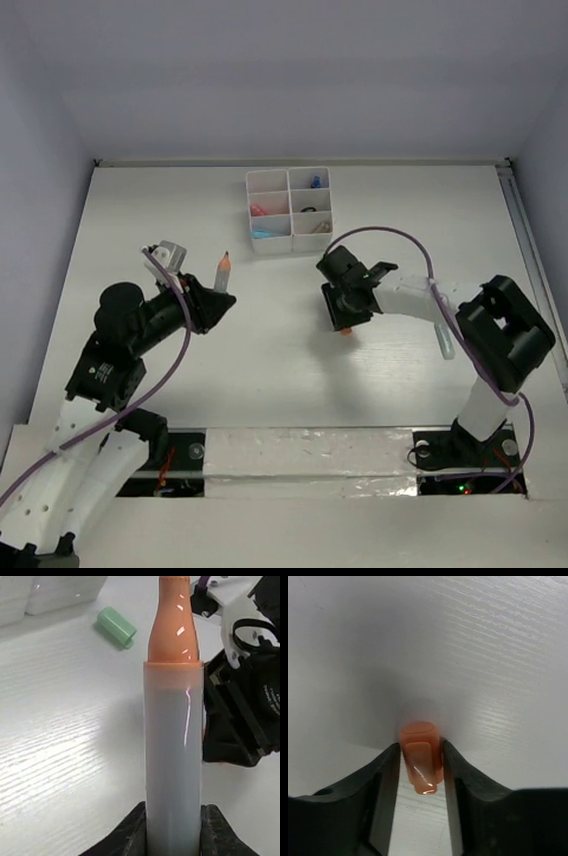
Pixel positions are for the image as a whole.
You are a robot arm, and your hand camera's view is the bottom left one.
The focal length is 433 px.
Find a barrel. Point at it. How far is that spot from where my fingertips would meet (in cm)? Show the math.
Where the fingertips would meet: pixel (178, 811), depth ≈ 14.9 cm
Barrel: pixel (173, 747), depth ≈ 10.3 cm
Ahead = object depth - fingertip depth = 10.3 - 14.9 = -4.6 cm
Right of the fingertips ≈ 0.1 cm
Down from the fingertips ≈ -2.0 cm
Distance = √(ahead² + right² + down²) = √((-4.6)² + 0.1² + (-2.0)²) = 5.0 cm
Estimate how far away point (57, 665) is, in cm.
41.2
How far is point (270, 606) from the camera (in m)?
0.26
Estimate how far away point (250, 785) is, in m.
0.47
